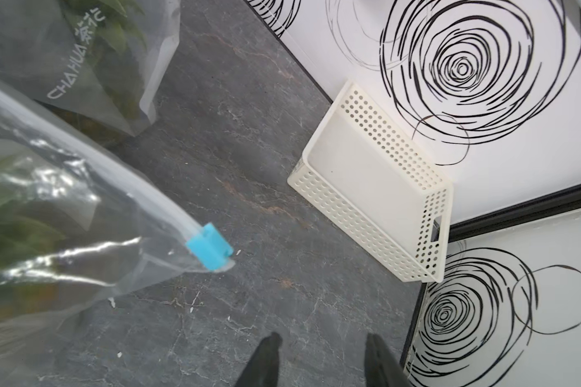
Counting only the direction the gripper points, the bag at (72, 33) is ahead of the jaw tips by 16cm.
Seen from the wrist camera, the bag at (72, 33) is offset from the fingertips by 18cm left.
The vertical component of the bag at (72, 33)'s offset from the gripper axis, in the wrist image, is 9cm up.
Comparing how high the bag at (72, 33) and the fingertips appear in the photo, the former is higher.
